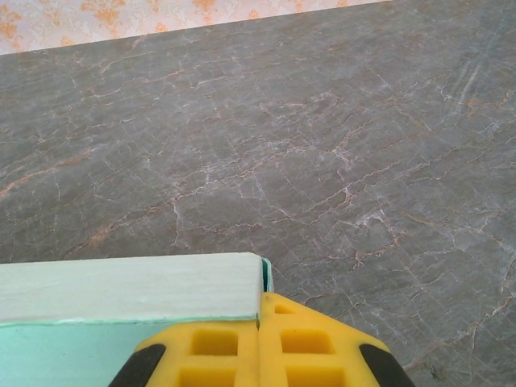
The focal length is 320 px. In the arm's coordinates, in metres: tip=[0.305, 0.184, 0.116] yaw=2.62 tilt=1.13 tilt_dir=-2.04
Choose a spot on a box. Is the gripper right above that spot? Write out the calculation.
Box: at (128, 285)
Going straight down, the gripper lands at: (262, 309)
Offset right in the picture ≈ -0.040 m
Offset up in the picture ≈ 0.006 m
Picture right, in the arm's axes = (cos(yaw), sin(yaw)) = (cos(2.62), sin(2.62)) = (-0.867, 0.498)
Picture up, in the arm's axes = (-sin(yaw), cos(yaw)) = (-0.498, -0.867)
Move = offset right × picture right + offset up × picture up = -0.040 × (-0.867, 0.498) + 0.006 × (-0.498, -0.867) = (0.032, -0.025) m
Goal = tip + move = (0.305, 0.184) + (0.032, -0.025) = (0.337, 0.159) m
Length of the move = √(0.032² + (-0.025)²) = 0.041 m
Lined up (within 0.02 m)? 0.041 ≥ 0.02, so no
